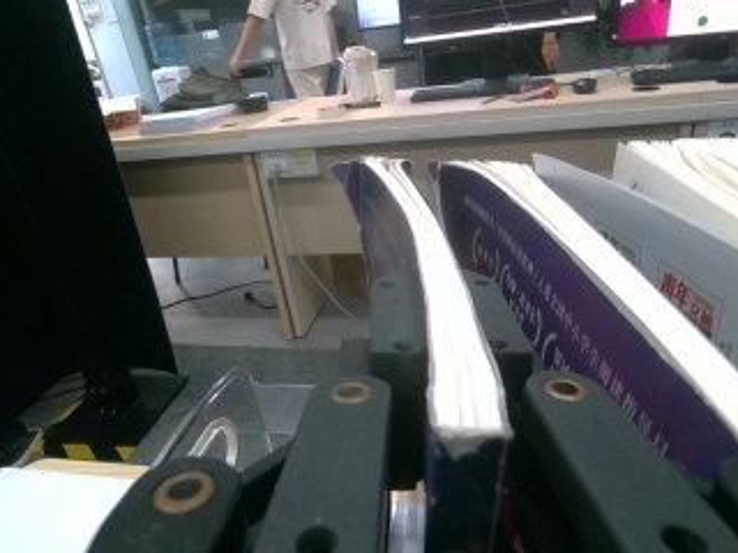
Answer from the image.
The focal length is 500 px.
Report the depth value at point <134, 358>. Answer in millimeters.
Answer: 1451 millimeters
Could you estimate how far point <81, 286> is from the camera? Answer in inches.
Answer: 53 inches
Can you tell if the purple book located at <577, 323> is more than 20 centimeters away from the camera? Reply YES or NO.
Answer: NO
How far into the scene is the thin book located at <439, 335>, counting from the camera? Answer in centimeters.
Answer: 8 centimeters
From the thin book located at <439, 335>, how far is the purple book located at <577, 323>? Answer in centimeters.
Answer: 4 centimeters
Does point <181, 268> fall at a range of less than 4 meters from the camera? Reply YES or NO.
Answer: YES
